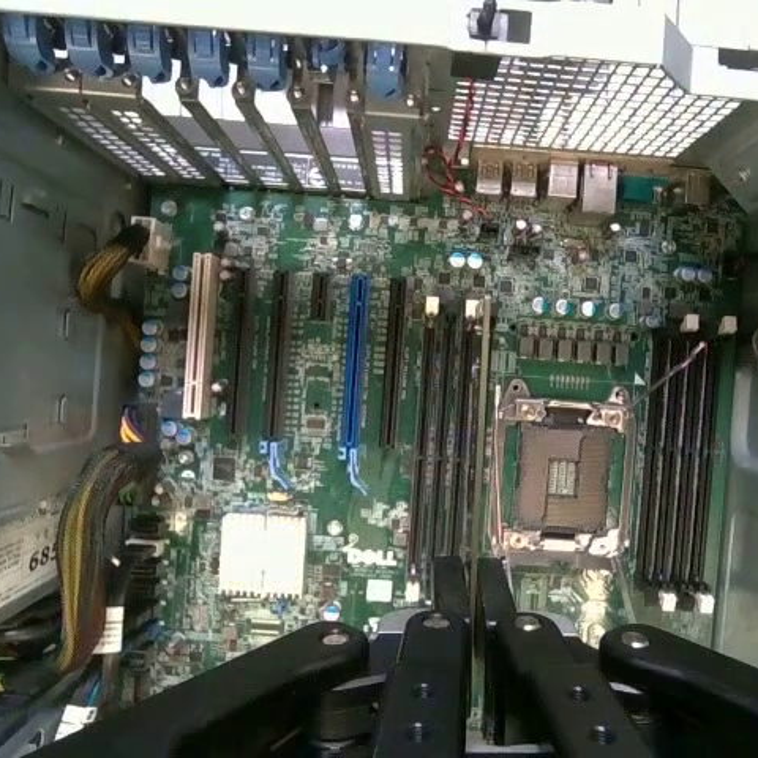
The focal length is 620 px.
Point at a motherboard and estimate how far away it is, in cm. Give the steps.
Location: (387, 386)
Opposite edges: (159, 439), (728, 425)
Size in the image = sqrt((728 - 159)**2 + (439 - 425)**2) = 569 px
Actual size ~ 30.8 cm
Depth = focal length * actual size / size in the image = 620 * 30.8 / 569 = 33.6 cm
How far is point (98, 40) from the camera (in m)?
0.208
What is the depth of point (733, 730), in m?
0.085
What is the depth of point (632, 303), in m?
0.339
